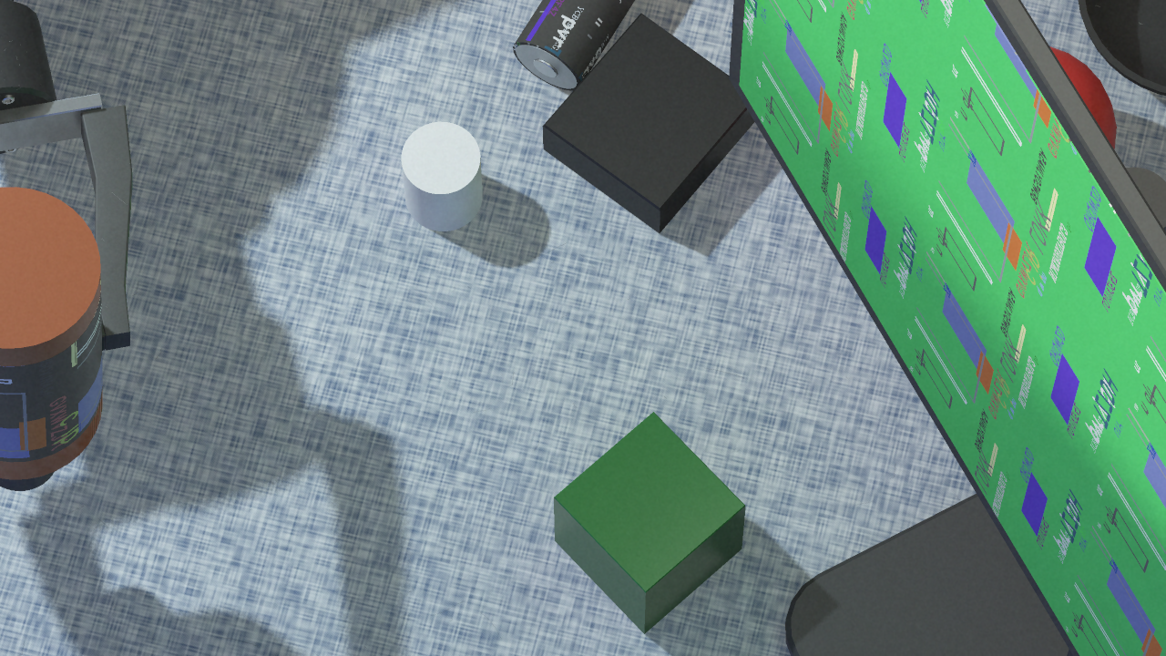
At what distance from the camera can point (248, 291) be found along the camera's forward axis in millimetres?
1908

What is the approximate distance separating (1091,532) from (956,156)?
0.156m

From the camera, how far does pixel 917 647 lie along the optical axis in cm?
184.0

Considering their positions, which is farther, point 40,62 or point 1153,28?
point 1153,28

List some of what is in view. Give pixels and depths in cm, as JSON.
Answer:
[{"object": "box", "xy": [648, 123], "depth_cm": 190.7}]

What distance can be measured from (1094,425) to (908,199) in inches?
5.32

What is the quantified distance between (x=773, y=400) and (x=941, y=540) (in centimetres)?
9.3

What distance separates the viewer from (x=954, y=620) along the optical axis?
6.049 feet

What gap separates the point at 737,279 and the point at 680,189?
0.149ft

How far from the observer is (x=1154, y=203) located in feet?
5.831

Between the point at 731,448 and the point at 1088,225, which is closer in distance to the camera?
the point at 1088,225

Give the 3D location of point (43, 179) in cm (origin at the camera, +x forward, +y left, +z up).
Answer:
(192.6, 22.6, 6.2)

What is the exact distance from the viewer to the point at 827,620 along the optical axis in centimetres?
184.4

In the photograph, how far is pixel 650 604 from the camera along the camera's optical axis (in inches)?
71.76

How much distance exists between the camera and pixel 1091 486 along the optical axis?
1.624 m

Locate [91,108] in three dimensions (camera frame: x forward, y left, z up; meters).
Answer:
(1.766, 0.188, 0.084)

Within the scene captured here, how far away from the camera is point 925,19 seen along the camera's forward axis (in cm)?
154.8

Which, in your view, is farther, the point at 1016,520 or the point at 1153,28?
the point at 1153,28
